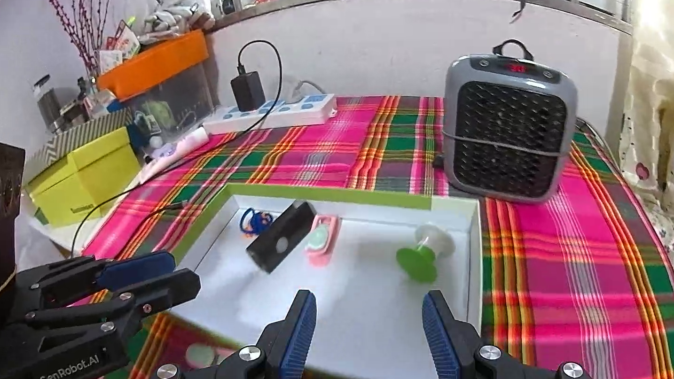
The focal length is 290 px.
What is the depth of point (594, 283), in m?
0.18
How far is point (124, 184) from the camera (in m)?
0.39
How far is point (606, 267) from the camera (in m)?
0.19
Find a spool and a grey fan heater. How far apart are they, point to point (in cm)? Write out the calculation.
Spool: at (434, 243), depth ≈ 19.5 cm
Grey fan heater: at (510, 112), depth ≈ 19.5 cm
Difference across the image ≈ 12.1 cm
Depth difference = 19.5 − 19.5 = 0.0 cm
Total distance = √(difference across the image² + depth difference²) = √(12.1² + 0.0²) = 12.1 cm
